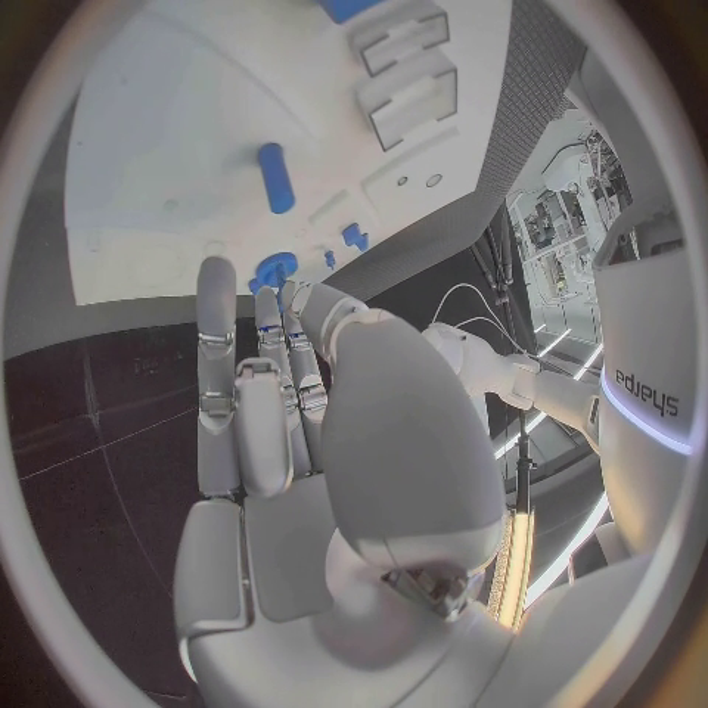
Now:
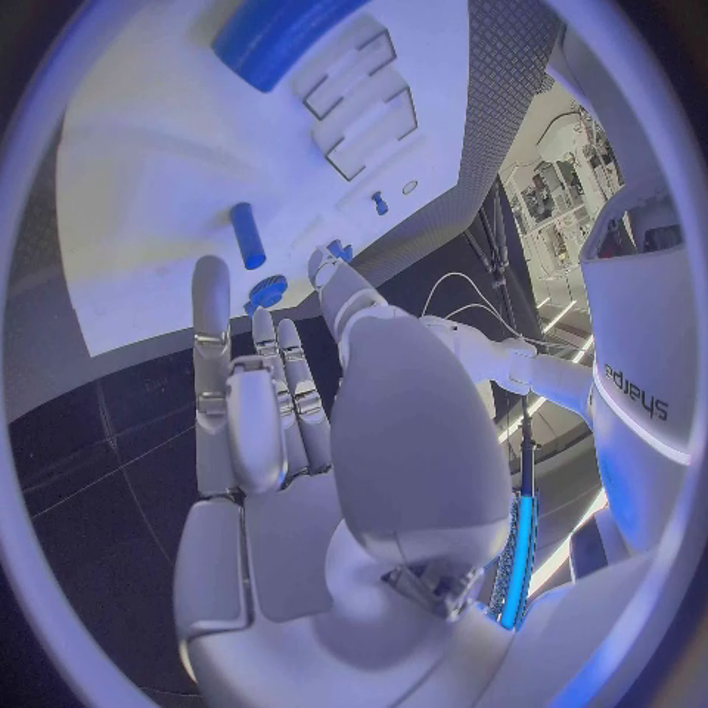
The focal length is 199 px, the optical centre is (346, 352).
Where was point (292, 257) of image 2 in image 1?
[308, 233]
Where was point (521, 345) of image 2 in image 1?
[525, 361]
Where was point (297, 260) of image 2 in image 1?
[313, 238]
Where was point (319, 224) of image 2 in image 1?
[342, 201]
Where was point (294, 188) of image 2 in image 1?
[326, 149]
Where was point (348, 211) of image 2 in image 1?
[373, 193]
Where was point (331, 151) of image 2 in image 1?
[376, 110]
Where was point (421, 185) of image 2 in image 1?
[443, 182]
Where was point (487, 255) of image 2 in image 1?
[492, 272]
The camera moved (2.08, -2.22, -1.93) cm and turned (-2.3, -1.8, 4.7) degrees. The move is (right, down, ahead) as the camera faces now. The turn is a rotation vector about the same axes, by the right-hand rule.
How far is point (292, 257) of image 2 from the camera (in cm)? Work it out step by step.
Match in image 1: (308, 233)
Lens distortion: too large to triangulate
Depth ≈ 23.7 cm
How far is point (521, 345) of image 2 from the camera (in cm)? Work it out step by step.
Match in image 1: (525, 361)
Lens distortion: too large to triangulate
Depth ≈ 39.5 cm
